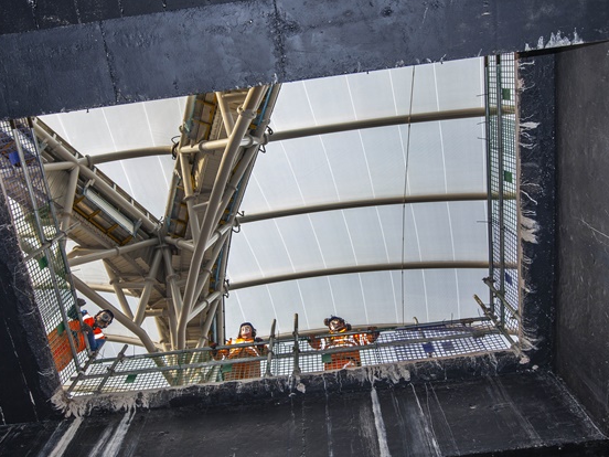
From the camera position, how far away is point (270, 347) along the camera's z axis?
4.79m

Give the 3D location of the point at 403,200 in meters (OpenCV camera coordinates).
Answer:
(2.42, -0.69, 12.84)

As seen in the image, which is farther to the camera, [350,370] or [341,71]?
[350,370]

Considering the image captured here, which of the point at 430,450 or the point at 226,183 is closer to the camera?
the point at 430,450

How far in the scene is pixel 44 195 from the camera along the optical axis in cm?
454

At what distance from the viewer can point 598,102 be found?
3.11 m

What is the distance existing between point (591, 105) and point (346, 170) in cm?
909

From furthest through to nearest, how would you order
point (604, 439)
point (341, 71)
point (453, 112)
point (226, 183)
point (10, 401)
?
point (453, 112) → point (226, 183) → point (10, 401) → point (604, 439) → point (341, 71)

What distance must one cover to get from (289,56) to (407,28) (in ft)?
2.15

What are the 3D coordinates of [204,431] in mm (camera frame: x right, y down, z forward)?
(-783, 1587, 4129)

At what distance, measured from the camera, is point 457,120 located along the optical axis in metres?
11.2

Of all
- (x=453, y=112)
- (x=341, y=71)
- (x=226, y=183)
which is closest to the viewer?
(x=341, y=71)

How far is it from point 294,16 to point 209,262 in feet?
26.9

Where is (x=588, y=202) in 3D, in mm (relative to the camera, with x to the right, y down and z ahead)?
(1835, -169, 3381)

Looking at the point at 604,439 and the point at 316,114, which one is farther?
the point at 316,114

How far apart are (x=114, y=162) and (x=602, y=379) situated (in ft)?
34.3

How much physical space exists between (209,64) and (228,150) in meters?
4.78

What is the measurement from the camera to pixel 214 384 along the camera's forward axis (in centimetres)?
439

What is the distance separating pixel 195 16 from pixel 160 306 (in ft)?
32.3

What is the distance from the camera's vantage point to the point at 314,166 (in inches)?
476

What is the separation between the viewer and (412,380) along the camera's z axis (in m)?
4.37

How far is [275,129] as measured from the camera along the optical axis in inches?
445

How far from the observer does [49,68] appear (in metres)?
2.86
